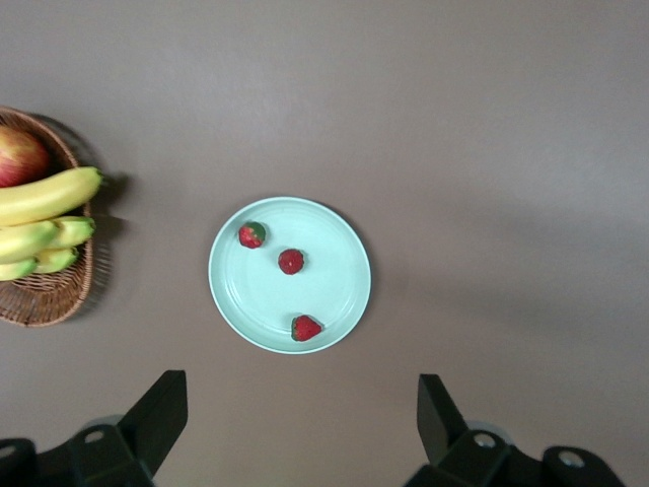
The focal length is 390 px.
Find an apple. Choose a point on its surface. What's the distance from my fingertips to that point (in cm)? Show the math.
Where the fingertips would meet: at (303, 396), depth ≈ 16.4 cm
Apple: at (18, 155), depth ≈ 43.3 cm
Forward = object depth - fingertip depth = 43.3 - 16.4 = 26.9 cm
Right of the fingertips ≈ -33.3 cm
Down from the fingertips ≈ -16.5 cm
Total distance = sqrt(forward^2 + right^2 + down^2) = sqrt(26.9^2 + (-33.3)^2 + (-16.5)^2) = 45.9 cm
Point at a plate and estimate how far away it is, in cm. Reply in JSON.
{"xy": [254, 295], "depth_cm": 50.9}
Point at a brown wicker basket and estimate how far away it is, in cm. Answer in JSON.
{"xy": [46, 299], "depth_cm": 53.4}
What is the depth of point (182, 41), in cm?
44.6
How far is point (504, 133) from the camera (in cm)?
43.4
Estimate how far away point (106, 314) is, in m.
0.544
